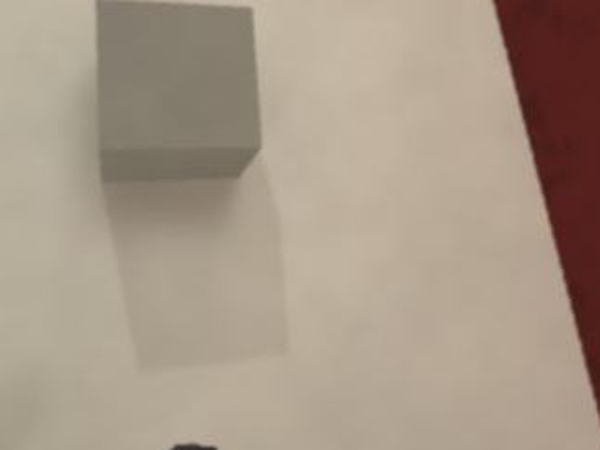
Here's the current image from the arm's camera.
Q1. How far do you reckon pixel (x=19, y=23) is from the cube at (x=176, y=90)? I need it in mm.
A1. 88 mm

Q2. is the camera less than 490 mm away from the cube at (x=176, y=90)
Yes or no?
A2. yes

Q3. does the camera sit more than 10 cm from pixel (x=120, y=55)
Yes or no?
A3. yes

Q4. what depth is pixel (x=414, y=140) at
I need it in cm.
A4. 34.3 cm

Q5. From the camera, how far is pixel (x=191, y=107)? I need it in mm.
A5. 267 mm

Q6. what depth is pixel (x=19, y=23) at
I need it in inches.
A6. 12.3 in

